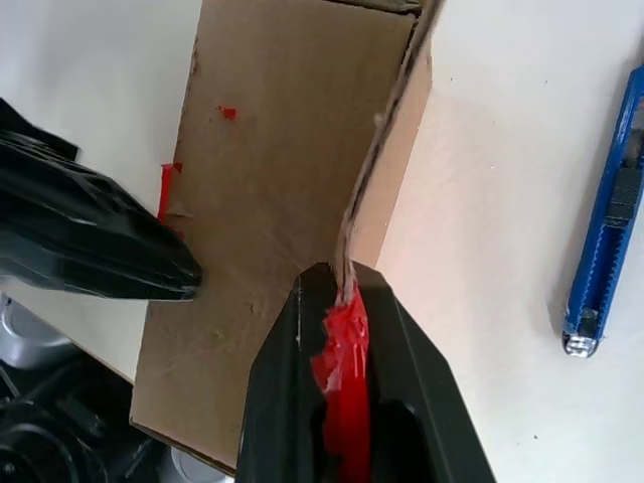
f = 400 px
Judging from the image, how far is the spot at pixel column 50, row 306 from the blue cutter @ column 607, row 222?
Roughly 30cm.
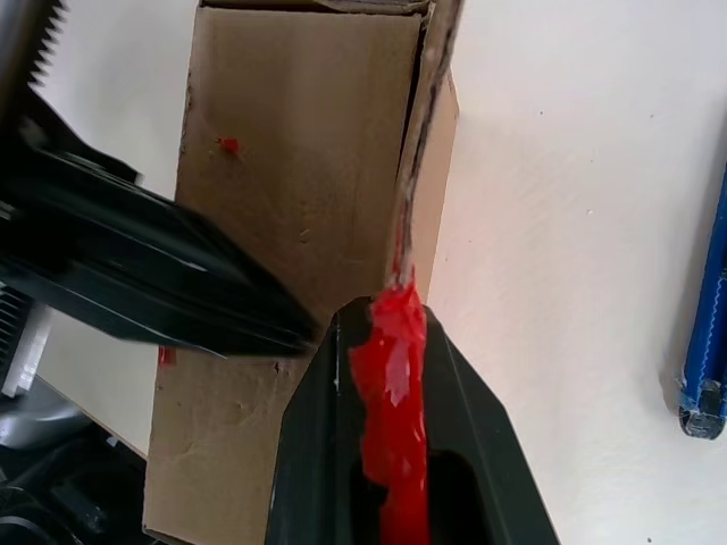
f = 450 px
Judging from the image, how far is the spot at pixel column 620, row 293 from the blue cutter @ column 709, row 329?
Roughly 3cm.
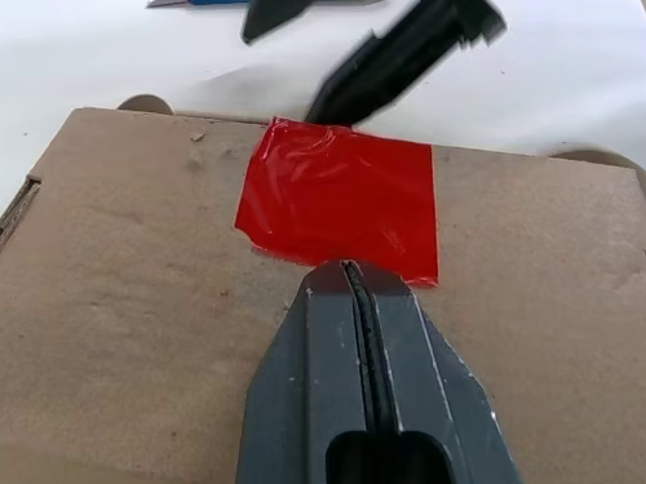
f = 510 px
Judging from the image, how far is the tape @ column 337, row 200 from the spot at pixel column 13, row 303?
Roughly 7cm.
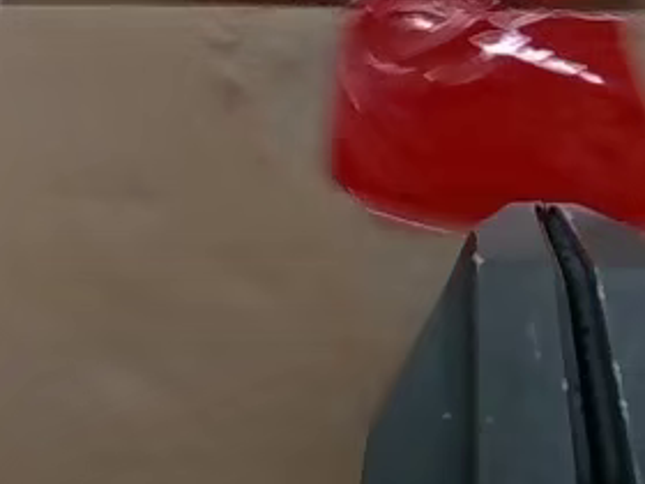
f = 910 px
Judging from the image, how far is the spot at pixel column 116, row 197 from the red tape @ column 503, row 102?
Roughly 5cm.
